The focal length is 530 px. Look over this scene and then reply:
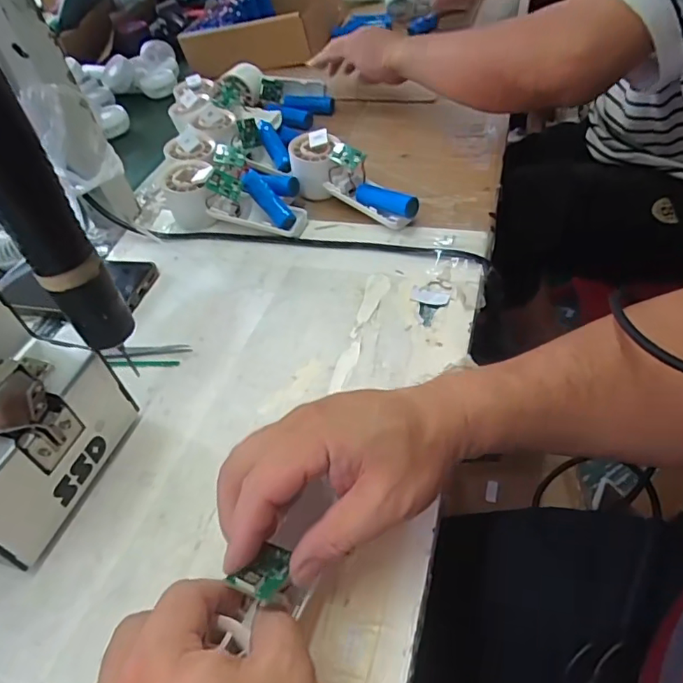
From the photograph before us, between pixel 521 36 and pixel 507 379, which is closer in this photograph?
pixel 507 379

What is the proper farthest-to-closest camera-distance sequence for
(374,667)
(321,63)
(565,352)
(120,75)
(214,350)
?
(120,75) → (321,63) → (214,350) → (565,352) → (374,667)

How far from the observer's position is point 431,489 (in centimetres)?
28.2

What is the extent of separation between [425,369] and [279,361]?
120mm

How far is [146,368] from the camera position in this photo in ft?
1.503

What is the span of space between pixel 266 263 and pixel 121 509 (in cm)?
25.9

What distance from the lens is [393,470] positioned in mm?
270

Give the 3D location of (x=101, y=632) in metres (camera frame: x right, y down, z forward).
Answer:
(-0.140, 0.169, 0.320)

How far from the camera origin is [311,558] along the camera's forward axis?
274 mm

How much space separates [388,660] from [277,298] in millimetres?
308

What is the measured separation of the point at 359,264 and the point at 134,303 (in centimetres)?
22.0

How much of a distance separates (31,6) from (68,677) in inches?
20.64

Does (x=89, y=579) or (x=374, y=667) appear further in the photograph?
(x=89, y=579)

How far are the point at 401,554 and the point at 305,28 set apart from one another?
2.709ft

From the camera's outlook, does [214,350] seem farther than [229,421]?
Yes

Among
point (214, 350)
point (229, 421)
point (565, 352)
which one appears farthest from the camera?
point (214, 350)

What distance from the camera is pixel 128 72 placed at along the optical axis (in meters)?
0.896

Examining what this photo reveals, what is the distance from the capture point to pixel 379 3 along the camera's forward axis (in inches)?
39.55

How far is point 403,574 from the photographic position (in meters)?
0.318

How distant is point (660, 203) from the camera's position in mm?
649

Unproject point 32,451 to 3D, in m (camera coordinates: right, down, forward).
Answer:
(-0.189, 0.067, 0.334)

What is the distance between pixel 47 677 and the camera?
1.015ft

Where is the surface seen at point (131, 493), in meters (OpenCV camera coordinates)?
(-0.147, 0.106, 0.380)
